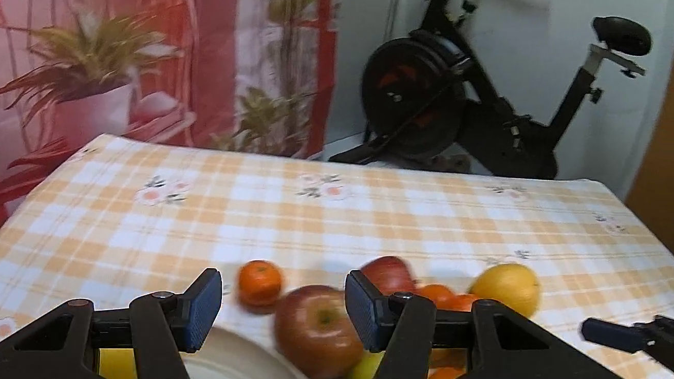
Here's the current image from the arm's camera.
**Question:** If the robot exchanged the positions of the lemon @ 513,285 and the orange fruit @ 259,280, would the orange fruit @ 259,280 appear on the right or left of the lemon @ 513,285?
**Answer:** right

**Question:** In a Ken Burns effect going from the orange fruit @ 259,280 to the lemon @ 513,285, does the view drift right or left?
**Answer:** right

